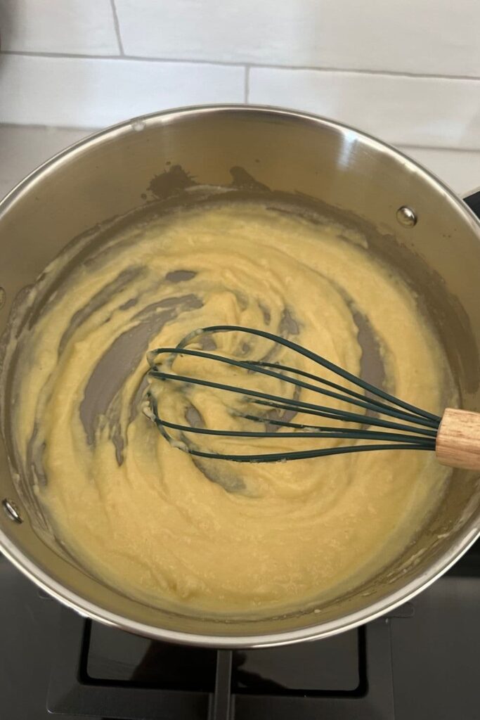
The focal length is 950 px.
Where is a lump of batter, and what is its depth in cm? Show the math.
Pixel: (221, 501)
Edges: (171, 213), (271, 609)
Size in pixels = sqrt((271 - 171)**2 + (609 - 213)**2) = 408 px
Real size ~ 20.0 cm
Distance from the camera = focal length * real size / size in pixels = 950 * 20.0 / 408 = 46.6 cm
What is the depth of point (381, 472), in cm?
45.1
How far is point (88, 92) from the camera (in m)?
0.504
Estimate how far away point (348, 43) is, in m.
0.464
